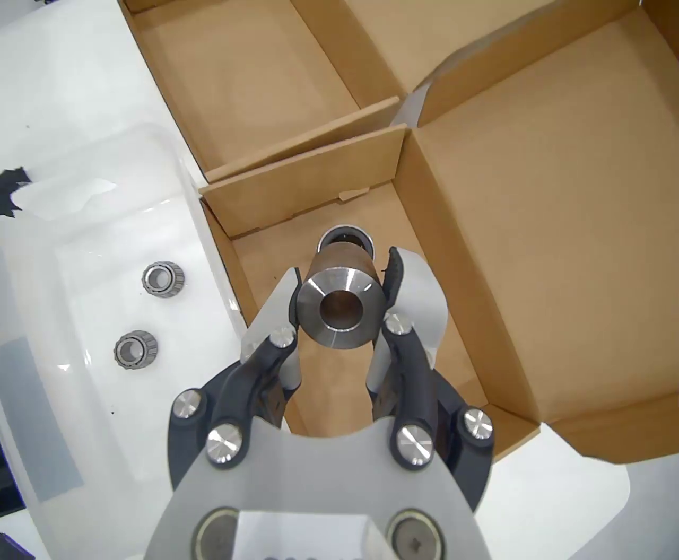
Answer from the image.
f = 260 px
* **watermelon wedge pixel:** Not in view
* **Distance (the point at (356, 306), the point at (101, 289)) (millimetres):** 293
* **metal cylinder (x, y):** (340, 309)
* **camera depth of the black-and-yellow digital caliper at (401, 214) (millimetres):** No black-and-yellow digital caliper in this image
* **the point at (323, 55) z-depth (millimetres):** 312
